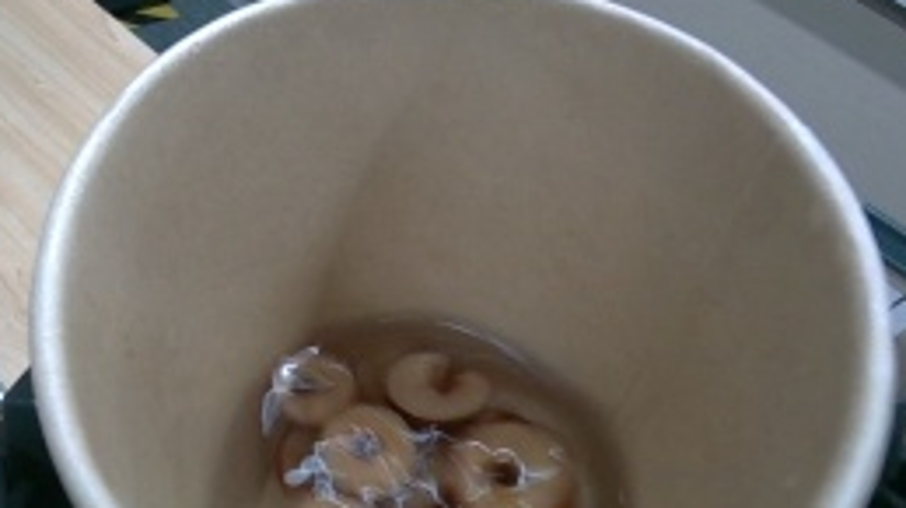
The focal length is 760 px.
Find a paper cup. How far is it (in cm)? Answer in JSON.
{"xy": [470, 303], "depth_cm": 14.6}
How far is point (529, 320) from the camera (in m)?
0.138
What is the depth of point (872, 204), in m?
1.206
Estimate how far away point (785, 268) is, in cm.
8.1
